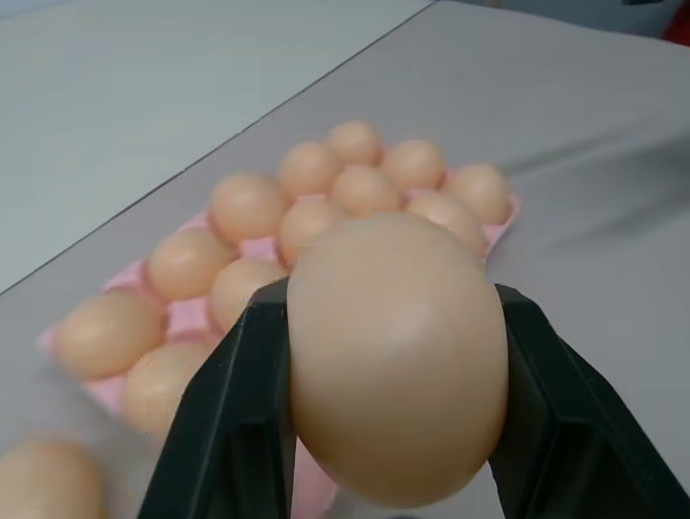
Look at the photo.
The picture puts the loose eggs at (396, 354) at a depth of 66mm.
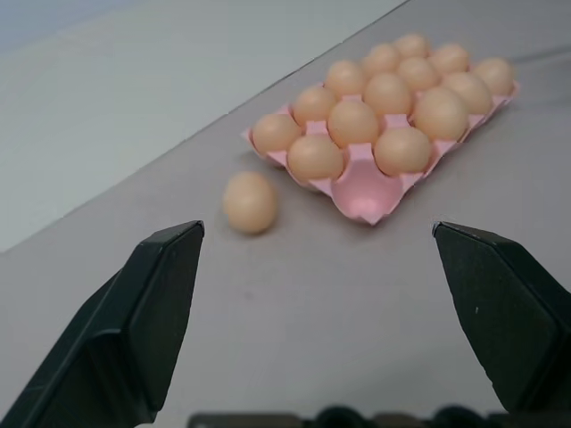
The picture puts the loose egg at (251, 202) at a depth of 236mm.
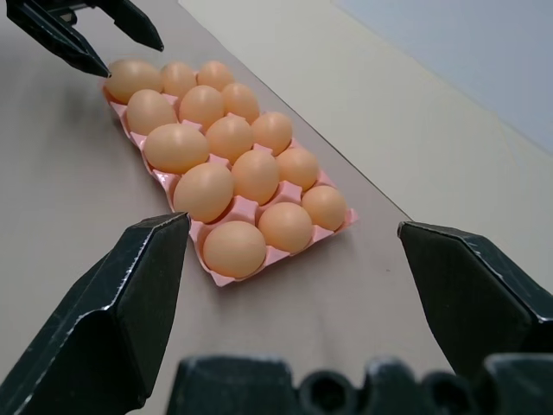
The picture puts the spot at pixel (232, 188) at a depth of 258mm.
